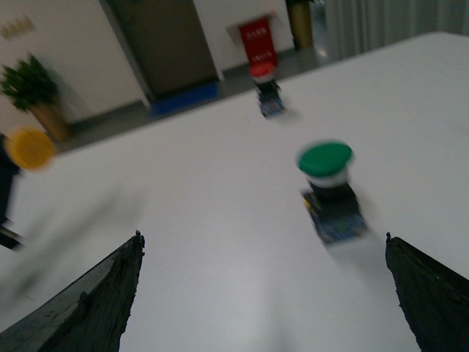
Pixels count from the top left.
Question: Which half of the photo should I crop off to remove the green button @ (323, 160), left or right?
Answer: Right.

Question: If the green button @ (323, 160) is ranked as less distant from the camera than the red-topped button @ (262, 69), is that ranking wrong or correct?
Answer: Correct.

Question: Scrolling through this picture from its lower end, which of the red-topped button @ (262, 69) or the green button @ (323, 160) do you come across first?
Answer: The green button.

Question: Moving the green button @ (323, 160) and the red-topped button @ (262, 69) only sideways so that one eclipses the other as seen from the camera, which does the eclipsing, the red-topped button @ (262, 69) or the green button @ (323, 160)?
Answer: The green button.

